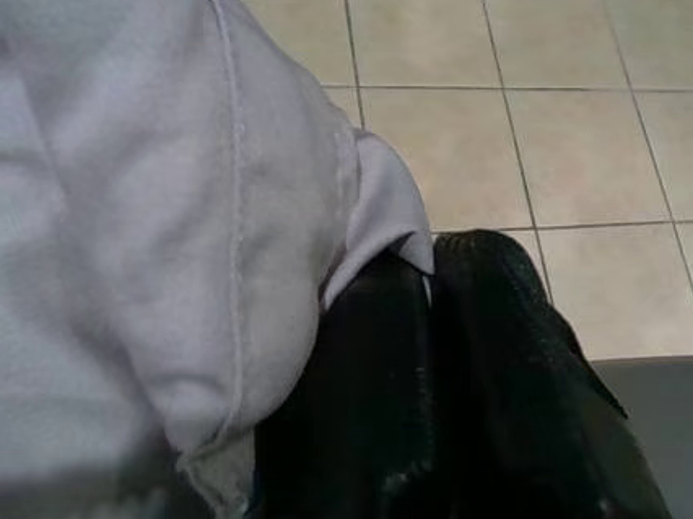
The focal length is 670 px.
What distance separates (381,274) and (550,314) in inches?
0.74

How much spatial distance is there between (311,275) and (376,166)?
2.0cm

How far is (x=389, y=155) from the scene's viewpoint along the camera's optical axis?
0.278 ft

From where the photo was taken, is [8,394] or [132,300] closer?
[132,300]

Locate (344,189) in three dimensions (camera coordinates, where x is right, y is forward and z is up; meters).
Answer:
(0.000, 0.074, 0.008)

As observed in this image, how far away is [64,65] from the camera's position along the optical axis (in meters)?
0.07

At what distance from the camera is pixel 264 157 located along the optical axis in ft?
0.21

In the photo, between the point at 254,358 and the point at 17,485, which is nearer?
the point at 254,358

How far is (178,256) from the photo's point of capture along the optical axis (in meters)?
0.06

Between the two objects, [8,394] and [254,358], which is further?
[8,394]

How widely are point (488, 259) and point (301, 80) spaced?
0.03 metres

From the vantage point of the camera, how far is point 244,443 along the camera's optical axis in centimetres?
6.0

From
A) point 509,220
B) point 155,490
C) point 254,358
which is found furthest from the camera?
point 509,220

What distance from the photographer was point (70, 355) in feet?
0.28

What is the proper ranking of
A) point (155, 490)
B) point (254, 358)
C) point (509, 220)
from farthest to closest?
point (509, 220), point (155, 490), point (254, 358)

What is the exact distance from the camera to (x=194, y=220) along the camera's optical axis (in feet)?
0.20

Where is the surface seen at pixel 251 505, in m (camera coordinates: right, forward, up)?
(-0.009, 0.067, -0.024)

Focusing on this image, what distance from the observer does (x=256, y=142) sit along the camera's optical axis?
0.06m

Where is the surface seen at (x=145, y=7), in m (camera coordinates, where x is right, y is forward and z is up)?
(-0.020, 0.065, 0.025)

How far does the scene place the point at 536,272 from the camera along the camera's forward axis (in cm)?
7.8

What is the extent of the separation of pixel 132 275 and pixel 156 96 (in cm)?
1.7
